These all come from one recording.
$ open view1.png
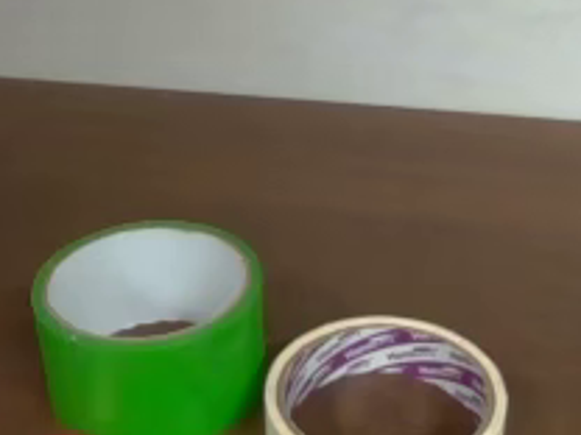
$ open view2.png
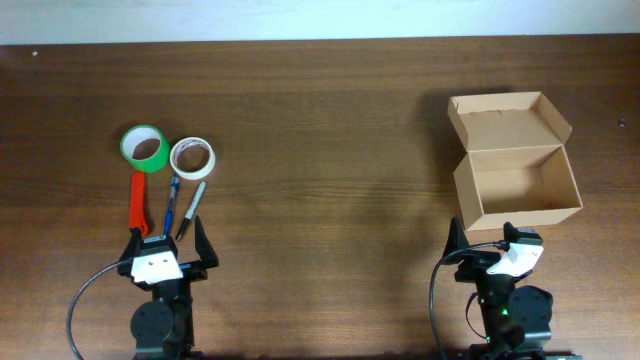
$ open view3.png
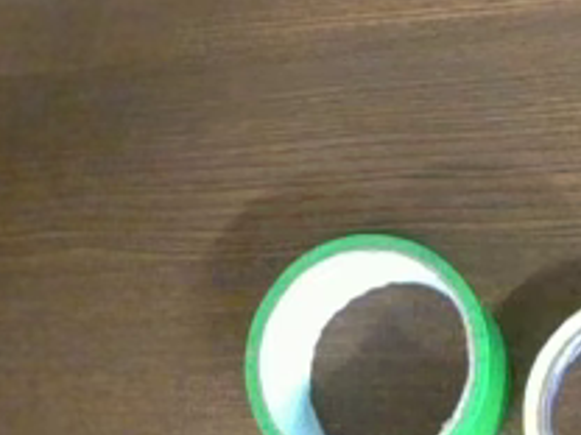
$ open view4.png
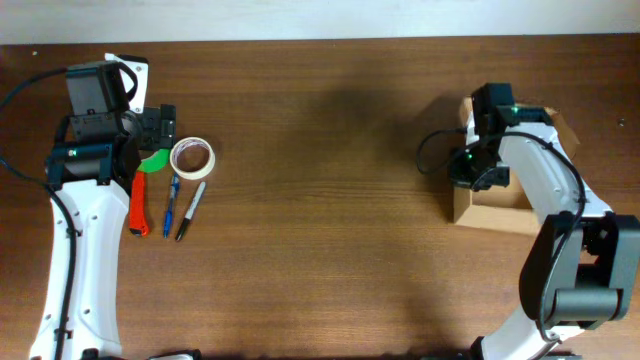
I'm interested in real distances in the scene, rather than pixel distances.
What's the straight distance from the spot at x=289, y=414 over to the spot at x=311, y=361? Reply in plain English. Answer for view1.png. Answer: approx 1.0 inches
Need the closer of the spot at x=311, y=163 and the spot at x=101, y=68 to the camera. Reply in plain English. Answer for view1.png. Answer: It looks like the spot at x=311, y=163 is nearer.
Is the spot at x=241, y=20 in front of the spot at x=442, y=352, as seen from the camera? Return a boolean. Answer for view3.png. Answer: false
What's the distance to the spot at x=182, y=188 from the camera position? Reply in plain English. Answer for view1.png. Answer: Depth: 21.1 inches.
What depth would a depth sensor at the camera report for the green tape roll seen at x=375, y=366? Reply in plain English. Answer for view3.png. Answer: 14.7 inches from the camera.
